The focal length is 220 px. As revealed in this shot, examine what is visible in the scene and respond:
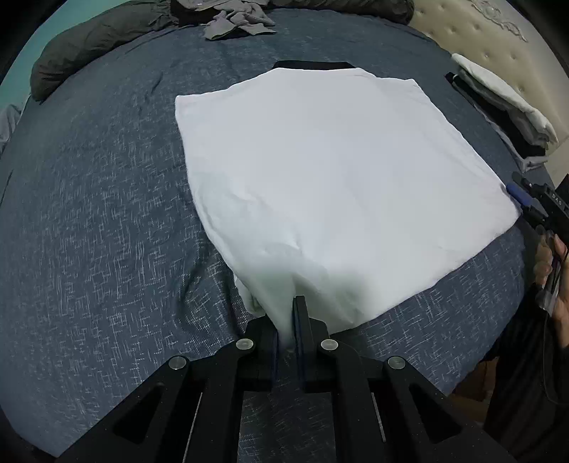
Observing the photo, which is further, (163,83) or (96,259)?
(163,83)

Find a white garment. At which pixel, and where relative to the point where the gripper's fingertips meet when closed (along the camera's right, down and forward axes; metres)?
[330, 171], offset (0.043, -0.100, 0.064)

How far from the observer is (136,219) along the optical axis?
189mm

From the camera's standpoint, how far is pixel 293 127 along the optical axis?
213 millimetres

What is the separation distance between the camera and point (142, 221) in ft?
0.621

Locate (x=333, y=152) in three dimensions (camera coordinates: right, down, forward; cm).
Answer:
(4.9, -8.9, 20.4)

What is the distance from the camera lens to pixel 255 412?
5.46 inches

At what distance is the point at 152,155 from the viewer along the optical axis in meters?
0.214

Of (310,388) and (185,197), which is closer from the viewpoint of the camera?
(310,388)

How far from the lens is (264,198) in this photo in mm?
173

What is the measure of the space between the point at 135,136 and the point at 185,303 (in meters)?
0.235

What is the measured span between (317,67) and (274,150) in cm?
22.8

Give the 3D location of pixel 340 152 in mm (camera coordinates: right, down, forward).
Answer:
(57, -90, 204)

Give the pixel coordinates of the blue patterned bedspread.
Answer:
(88, 220)

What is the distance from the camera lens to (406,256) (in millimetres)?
178

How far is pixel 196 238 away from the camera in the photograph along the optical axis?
190 millimetres

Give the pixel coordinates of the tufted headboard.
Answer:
(473, 32)

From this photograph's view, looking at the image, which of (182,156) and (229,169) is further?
(182,156)

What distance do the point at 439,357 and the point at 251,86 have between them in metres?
0.399

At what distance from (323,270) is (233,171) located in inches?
4.41

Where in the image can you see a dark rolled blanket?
[85,46]
